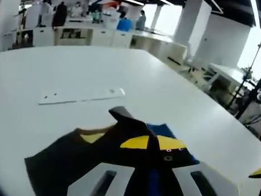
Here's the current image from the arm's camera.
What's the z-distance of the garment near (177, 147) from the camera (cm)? It's roughly 9.1 centimeters from the lens.
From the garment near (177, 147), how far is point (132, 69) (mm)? Roughly 532 millimeters.
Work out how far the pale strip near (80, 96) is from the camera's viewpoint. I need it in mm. I'd estimate 351 millimeters.
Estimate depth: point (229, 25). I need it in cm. It's about 247.6 centimeters away.
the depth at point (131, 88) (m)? 0.448 meters or so.
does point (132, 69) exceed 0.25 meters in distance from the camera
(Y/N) Y
